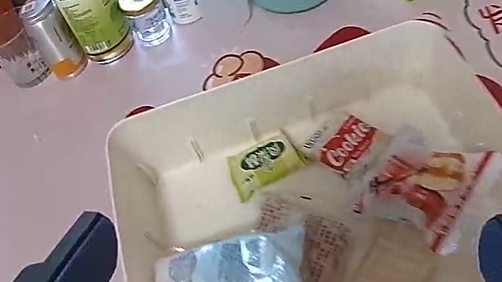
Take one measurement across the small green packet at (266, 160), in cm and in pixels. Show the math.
Real size: about 6.5 cm
Opposite edges: (232, 182), (292, 145)
Size in pixels = sqrt((292 - 232)^2 + (182 - 145)^2) = 70 px
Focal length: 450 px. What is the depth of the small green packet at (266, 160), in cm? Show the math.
Distance = focal length * real size / size in pixels = 450 * 6.5 / 70 = 41.8 cm
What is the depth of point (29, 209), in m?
0.433
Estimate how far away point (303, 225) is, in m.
0.340
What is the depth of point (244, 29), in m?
0.564
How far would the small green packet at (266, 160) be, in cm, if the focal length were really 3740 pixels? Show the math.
Distance = focal length * real size / size in pixels = 3740 * 6.5 / 70 = 347.3 cm
